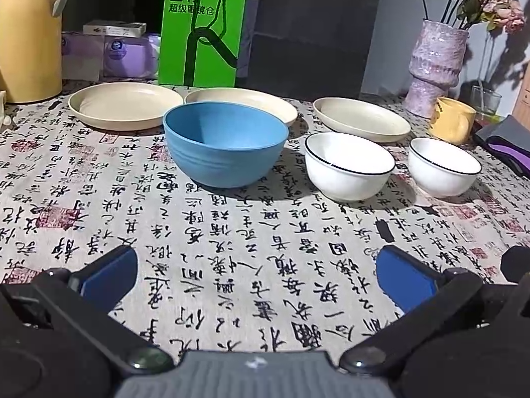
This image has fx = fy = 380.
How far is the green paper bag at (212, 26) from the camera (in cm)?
81.7
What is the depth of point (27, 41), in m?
0.563
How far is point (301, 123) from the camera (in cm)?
70.2
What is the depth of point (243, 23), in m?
0.806
